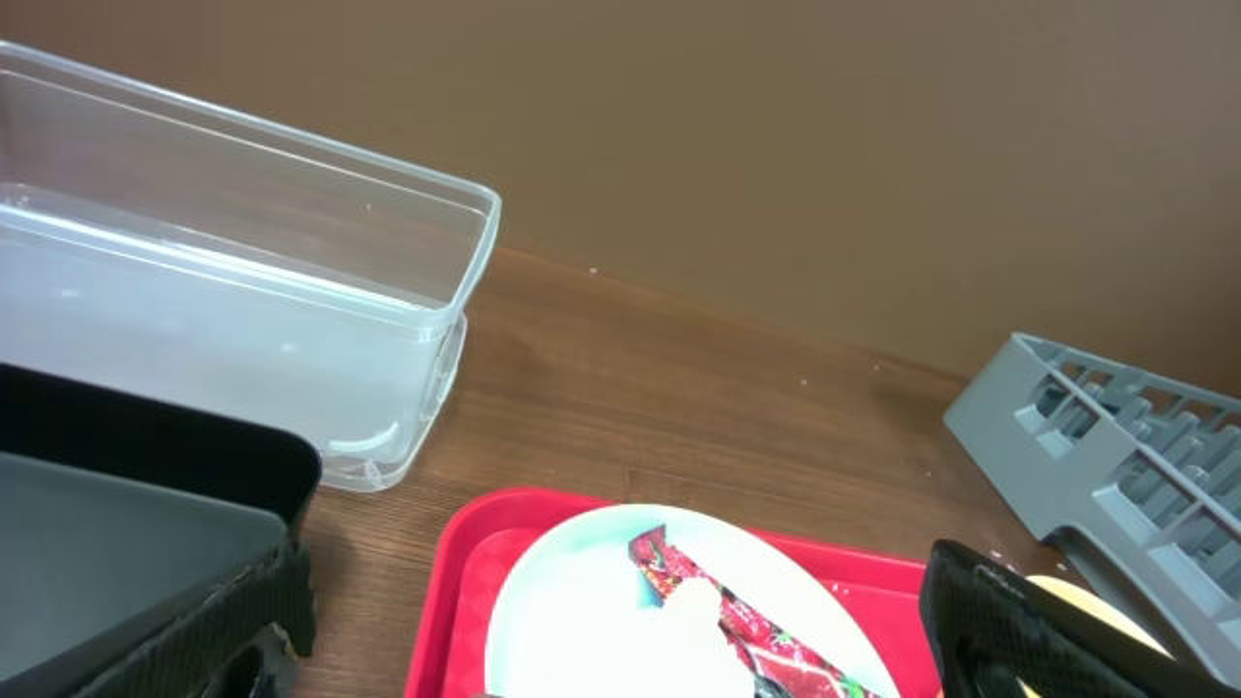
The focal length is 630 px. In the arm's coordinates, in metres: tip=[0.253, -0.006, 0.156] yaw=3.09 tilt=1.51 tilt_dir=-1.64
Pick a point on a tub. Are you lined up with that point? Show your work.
Tub: at (235, 291)
Where the gripper would land if it went straight down: below the picture
Error right in the picture ≈ -0.140 m
Error up in the picture ≈ 0.167 m
Picture right, in the arm's axes = (cos(yaw), sin(yaw)) = (cos(3.09), sin(3.09)) = (-0.999, 0.052)
Picture up, in the arm's axes = (-sin(yaw), cos(yaw)) = (-0.052, -0.999)
Move = error right × picture right + error up × picture up = -0.140 × (-0.999, 0.052) + 0.167 × (-0.052, -0.999) = (0.131, -0.174) m
New position = tip + move = (0.253, -0.006) + (0.131, -0.174) = (0.384, -0.180) m
Distance to move = √(0.131² + (-0.174)²) = 0.218 m
Lined up (within 0.02 m)? 0.218 ≥ 0.02, so no
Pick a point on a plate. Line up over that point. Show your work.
Plate: at (584, 602)
Where the gripper would land if it went straight down: below the picture
Error right in the picture ≈ 0.036 m
Error up in the picture ≈ 0.120 m
Picture right, in the arm's axes = (cos(yaw), sin(yaw)) = (cos(3.09), sin(3.09)) = (-0.999, 0.052)
Picture up, in the arm's axes = (-sin(yaw), cos(yaw)) = (-0.052, -0.999)
Move = error right × picture right + error up × picture up = 0.036 × (-0.999, 0.052) + 0.120 × (-0.052, -0.999) = (-0.042, -0.118) m
New position = tip + move = (0.253, -0.006) + (-0.042, -0.118) = (0.211, -0.124) m
Distance to move = √((-0.042)² + (-0.118)²) = 0.125 m
Lined up before moving (within 0.02 m)? 0.125 ≥ 0.02, so no
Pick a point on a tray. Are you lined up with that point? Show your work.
Tray: at (117, 507)
Where the gripper would land if it went straight down: below the picture
Error right in the picture ≈ -0.162 m
Error up in the picture ≈ 0.123 m
Picture right, in the arm's axes = (cos(yaw), sin(yaw)) = (cos(3.09), sin(3.09)) = (-0.999, 0.052)
Picture up, in the arm's axes = (-sin(yaw), cos(yaw)) = (-0.052, -0.999)
Move = error right × picture right + error up × picture up = -0.162 × (-0.999, 0.052) + 0.123 × (-0.052, -0.999) = (0.155, -0.131) m
New position = tip + move = (0.253, -0.006) + (0.155, -0.131) = (0.408, -0.137) m
Distance to move = √(0.155² + (-0.131)²) = 0.203 m
Lined up (within 0.02 m)? 0.203 ≥ 0.02, so no
